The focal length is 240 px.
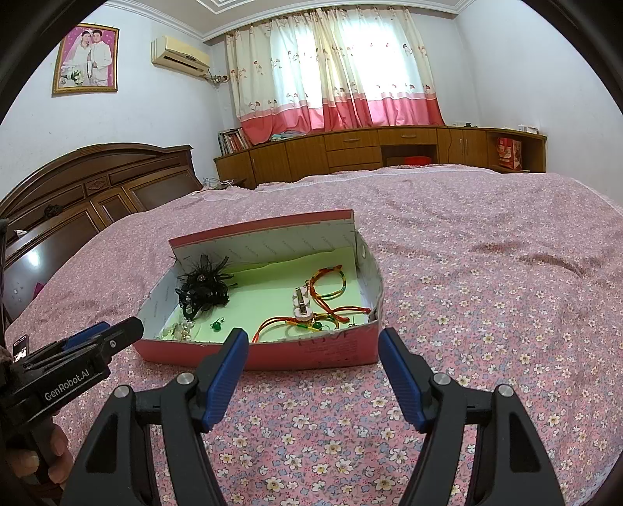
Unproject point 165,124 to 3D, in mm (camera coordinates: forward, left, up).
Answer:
(1398, 1192, 1187)

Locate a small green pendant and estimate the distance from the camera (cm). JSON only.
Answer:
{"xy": [216, 325], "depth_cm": 25.5}

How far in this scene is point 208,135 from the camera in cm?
202.7

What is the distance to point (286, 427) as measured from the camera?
14.7cm

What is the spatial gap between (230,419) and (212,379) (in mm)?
120

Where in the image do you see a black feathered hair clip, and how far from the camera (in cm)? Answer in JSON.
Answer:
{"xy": [203, 290], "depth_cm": 27.2}

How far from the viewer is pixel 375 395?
0.524ft

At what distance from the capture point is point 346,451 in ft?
0.407

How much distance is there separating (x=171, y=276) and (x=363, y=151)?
84.17 inches

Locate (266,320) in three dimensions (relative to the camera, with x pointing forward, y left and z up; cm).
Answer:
(24.3, 4.8, -5.2)

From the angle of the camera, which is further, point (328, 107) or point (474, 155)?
point (328, 107)

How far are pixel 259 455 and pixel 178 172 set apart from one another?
1.906m

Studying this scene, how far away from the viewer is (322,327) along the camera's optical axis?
0.232 meters

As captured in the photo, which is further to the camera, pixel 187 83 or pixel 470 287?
pixel 187 83

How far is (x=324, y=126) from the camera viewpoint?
2.184 meters

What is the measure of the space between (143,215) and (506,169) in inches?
96.39

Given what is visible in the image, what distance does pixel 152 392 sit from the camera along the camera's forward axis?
0.065 meters

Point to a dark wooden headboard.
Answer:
(90, 183)

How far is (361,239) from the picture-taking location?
27.7 centimetres

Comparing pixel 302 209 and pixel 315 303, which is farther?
pixel 302 209
